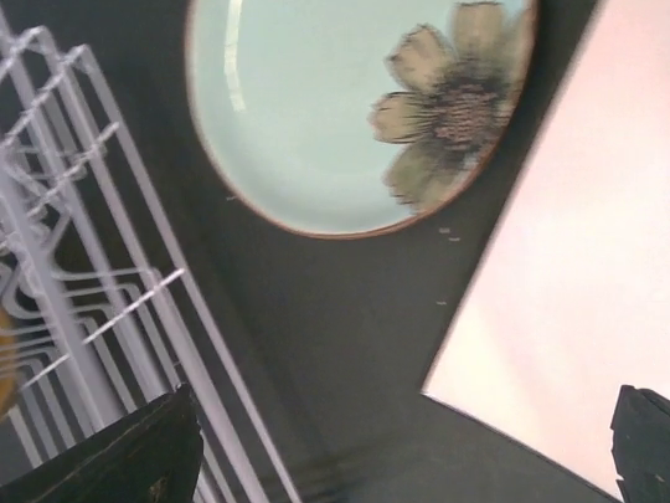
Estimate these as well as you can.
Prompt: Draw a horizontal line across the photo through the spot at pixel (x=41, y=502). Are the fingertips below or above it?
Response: above

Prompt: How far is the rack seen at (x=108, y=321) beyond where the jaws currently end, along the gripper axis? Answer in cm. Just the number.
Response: 24.3

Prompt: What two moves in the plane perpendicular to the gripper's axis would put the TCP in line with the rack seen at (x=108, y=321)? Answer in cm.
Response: left 23.3 and down 14.8

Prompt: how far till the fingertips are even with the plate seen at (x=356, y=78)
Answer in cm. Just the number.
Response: 19.9

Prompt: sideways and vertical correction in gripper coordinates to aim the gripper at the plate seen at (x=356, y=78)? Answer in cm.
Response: left 2.5 and up 4.0

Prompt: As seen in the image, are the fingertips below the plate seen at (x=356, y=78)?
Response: yes

